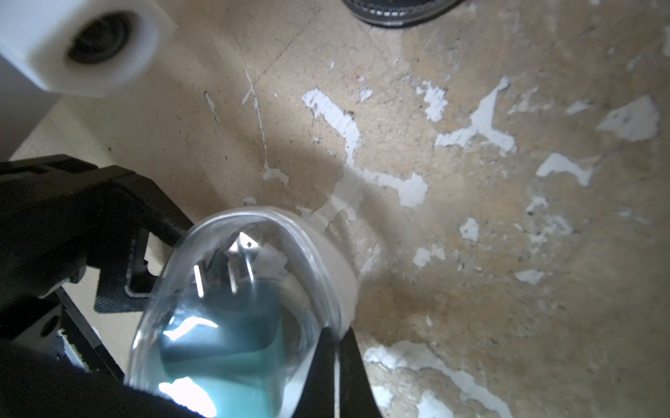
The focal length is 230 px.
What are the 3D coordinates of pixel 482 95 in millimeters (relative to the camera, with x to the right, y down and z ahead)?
(58, -41, 92)

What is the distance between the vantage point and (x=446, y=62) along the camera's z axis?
0.095 meters

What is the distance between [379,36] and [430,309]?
0.113 metres

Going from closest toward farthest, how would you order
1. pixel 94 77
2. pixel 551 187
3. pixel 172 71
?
pixel 94 77, pixel 551 187, pixel 172 71

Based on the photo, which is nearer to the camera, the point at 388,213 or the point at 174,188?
the point at 388,213

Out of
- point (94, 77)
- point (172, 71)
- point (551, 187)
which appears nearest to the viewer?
point (94, 77)

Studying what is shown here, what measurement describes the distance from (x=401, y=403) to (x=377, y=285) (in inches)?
2.09

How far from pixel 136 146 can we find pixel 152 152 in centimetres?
1.5

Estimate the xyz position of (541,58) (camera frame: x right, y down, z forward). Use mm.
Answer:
(76, -51, 85)

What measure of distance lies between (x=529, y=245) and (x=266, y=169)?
0.392 ft

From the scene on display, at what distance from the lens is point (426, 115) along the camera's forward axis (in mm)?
98

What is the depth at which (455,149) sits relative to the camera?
9.6 cm

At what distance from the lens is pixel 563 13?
8.3cm

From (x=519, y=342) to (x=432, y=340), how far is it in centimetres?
3.2

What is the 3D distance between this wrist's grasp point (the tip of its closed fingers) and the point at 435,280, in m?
0.049

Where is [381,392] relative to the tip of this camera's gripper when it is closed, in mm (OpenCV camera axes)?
(22, 31, 17)

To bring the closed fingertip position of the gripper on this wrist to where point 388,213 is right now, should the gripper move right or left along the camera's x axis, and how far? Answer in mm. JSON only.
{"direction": "right", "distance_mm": 24}

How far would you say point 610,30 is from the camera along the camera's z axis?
7.9 cm

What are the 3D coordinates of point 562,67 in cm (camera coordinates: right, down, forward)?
(8.2, -4.7, 8.4)

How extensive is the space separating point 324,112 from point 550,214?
0.099 metres

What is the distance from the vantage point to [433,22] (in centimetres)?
9.5

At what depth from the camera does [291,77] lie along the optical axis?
0.115m

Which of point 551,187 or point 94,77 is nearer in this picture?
point 94,77

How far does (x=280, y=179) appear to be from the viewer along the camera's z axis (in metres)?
0.121

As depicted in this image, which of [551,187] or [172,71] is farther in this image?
[172,71]

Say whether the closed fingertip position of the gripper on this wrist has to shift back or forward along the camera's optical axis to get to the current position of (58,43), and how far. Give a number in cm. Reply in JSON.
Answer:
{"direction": "back", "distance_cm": 4.5}

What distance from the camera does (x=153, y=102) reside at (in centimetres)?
14.4
